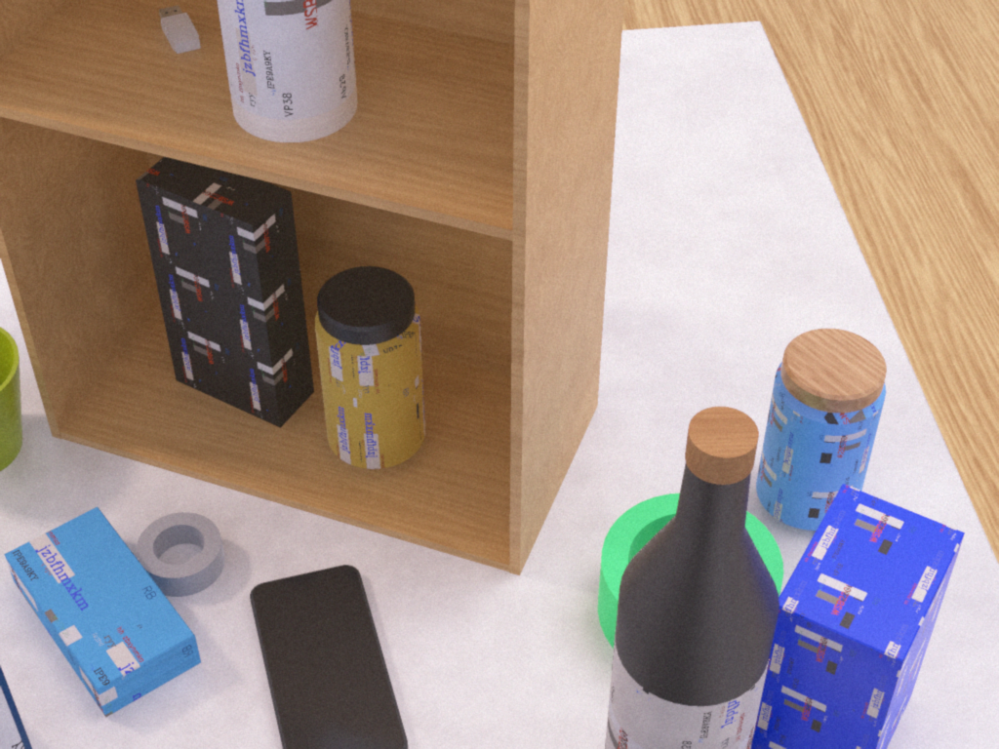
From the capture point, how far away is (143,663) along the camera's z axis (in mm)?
916

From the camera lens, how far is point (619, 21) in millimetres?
874

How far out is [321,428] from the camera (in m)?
1.08

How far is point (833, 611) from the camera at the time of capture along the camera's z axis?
790 millimetres

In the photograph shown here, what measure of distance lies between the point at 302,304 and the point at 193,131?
20.3cm

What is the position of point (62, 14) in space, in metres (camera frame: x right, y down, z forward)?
(-0.259, -0.214, 0.941)

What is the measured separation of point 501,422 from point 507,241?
13.1cm

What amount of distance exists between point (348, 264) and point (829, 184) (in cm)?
41.9

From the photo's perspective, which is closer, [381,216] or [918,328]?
[381,216]

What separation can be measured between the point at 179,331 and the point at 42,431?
0.396ft

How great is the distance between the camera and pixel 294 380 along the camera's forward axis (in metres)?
1.07

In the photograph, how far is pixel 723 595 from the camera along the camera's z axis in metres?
0.72

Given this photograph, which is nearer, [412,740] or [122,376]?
[412,740]

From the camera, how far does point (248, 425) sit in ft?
3.54

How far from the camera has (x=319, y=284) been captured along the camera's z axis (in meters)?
1.12

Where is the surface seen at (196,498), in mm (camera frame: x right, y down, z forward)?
(-199, 82, 1041)

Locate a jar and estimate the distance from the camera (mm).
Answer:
(371,367), 976 mm

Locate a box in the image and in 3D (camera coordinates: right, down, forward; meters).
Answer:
(102, 611), at (-0.235, 0.140, 0.941)
